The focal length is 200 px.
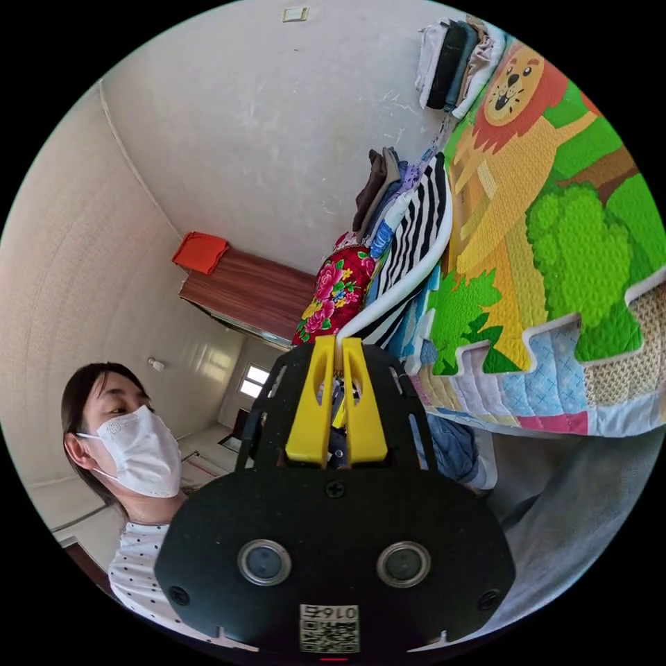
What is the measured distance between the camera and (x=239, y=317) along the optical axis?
181.4cm

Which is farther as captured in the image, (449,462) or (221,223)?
(221,223)

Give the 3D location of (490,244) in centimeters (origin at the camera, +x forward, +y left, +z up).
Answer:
(16.6, -17.9, 10.9)

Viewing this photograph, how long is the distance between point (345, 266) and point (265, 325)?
40.93 inches

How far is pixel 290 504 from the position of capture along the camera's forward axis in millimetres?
41

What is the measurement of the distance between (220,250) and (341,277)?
162.6 centimetres

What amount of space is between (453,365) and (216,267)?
7.850 ft

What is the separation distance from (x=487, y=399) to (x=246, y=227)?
6.871 feet

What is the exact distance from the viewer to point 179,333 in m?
2.69

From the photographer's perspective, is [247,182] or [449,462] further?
[247,182]

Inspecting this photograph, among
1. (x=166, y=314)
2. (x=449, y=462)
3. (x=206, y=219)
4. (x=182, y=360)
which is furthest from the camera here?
(x=182, y=360)

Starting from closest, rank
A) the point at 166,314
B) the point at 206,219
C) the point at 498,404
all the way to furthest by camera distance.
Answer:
the point at 498,404, the point at 206,219, the point at 166,314

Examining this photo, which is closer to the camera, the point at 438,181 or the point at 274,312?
the point at 438,181

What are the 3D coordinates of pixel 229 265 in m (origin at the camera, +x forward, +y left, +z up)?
(1.911, 1.184, 0.832)

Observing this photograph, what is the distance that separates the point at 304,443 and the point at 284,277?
2.06 m

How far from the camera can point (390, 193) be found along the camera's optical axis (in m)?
0.67

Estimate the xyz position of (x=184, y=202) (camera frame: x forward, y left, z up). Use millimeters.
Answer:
(1343, 1547, 1415)

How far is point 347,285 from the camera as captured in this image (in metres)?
1.11

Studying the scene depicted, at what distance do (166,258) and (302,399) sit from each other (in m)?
3.15

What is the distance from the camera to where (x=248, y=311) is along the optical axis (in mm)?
1830

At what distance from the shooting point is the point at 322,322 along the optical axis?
1.11m

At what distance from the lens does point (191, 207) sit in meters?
1.42

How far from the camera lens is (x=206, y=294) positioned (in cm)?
181.5
